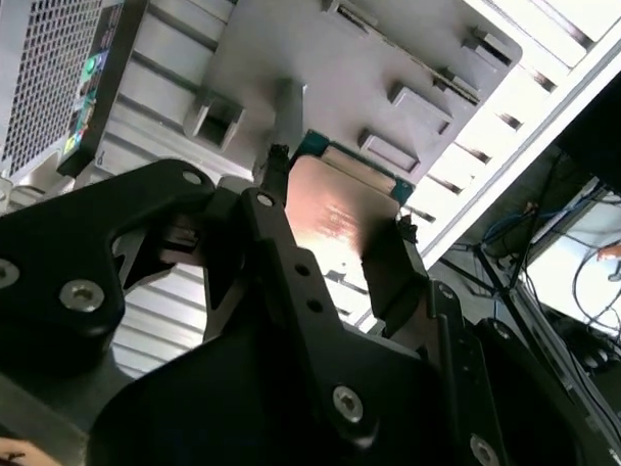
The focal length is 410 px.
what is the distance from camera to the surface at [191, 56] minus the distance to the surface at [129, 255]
24.0 centimeters.
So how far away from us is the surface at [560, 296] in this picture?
148.1 centimeters.
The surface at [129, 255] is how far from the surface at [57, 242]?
2.1 centimeters.
